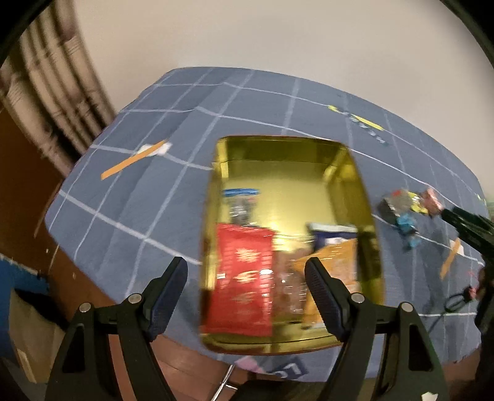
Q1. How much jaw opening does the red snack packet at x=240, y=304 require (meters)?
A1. ~0.050 meters

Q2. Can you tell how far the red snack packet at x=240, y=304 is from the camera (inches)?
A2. ~5.9 inches

